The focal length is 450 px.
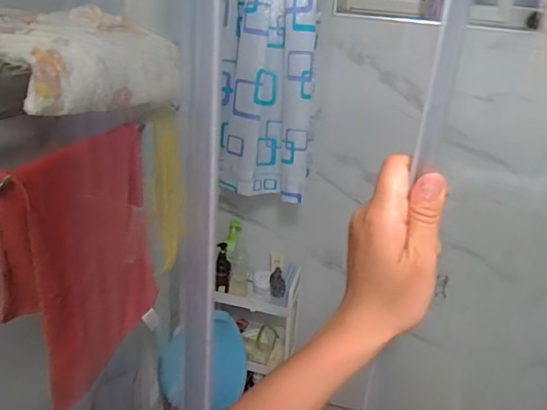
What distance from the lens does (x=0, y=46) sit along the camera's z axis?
578 millimetres

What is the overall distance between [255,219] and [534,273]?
97.8cm

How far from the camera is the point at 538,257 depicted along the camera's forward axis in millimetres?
1488

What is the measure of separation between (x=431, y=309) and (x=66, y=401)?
120.7cm

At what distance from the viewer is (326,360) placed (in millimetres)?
313

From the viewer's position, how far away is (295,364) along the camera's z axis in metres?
0.322

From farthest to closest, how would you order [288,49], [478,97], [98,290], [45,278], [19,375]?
[478,97] → [288,49] → [19,375] → [98,290] → [45,278]

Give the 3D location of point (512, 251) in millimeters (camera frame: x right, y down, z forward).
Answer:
(815, 157, 1507)

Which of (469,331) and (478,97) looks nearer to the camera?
(478,97)

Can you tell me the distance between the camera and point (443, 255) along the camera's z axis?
1562 mm

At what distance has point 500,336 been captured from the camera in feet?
5.079

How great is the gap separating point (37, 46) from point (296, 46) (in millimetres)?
779

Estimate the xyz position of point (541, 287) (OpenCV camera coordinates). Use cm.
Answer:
(91.5, 27.9, 150.7)

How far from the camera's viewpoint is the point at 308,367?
12.45 inches

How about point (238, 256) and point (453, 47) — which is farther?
point (238, 256)

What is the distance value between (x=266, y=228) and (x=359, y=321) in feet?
4.375

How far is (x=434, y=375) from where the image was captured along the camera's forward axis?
159.8cm

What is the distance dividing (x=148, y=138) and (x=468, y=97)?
1026 mm

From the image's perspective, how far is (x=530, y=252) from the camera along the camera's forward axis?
58.67 inches

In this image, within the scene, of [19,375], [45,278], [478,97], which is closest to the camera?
[45,278]

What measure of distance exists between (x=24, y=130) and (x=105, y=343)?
16.82 inches

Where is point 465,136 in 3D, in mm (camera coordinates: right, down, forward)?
(632, -226, 1439)

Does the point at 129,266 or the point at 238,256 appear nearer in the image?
the point at 129,266
